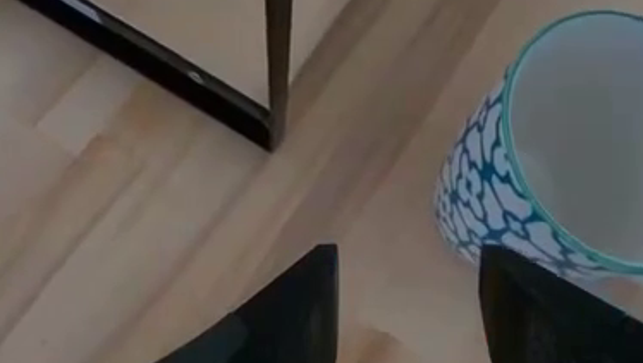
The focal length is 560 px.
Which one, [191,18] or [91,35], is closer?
[191,18]

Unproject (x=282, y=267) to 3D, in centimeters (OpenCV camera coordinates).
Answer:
(-1.7, 3.8, 24.9)

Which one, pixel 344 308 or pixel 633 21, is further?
pixel 344 308

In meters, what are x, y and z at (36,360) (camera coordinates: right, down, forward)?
(-0.113, 0.071, 0.231)

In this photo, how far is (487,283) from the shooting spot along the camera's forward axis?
0.327ft

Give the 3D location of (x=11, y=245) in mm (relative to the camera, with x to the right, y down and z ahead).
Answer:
(-128, 26, 242)

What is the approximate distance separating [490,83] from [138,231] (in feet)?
0.61

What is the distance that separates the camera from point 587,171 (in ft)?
0.62

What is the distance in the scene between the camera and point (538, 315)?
0.08 metres

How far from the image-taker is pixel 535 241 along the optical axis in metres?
0.17

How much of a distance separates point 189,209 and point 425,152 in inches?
4.46

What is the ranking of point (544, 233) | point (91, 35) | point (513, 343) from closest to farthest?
point (513, 343) < point (544, 233) < point (91, 35)

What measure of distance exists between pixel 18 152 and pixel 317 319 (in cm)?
21.9

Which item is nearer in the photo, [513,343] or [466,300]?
[513,343]

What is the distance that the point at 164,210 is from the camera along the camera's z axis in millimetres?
251

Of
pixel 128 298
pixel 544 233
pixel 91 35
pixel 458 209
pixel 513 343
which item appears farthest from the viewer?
pixel 91 35

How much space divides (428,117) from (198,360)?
22.7 centimetres

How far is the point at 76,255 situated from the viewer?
0.797 ft

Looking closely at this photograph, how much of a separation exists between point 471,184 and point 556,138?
3.4 centimetres

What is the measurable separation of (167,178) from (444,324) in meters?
0.14

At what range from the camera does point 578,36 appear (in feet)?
0.57

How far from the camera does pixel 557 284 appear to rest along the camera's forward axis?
0.277ft

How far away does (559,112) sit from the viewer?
0.19m
